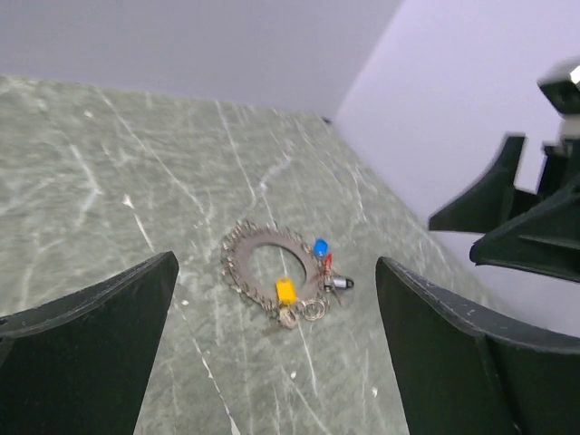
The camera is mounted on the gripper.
**Question:** Along the approach direction, how far is the yellow-tagged key past the fingertips? A rough figure will do.
**Answer:** approximately 15 cm

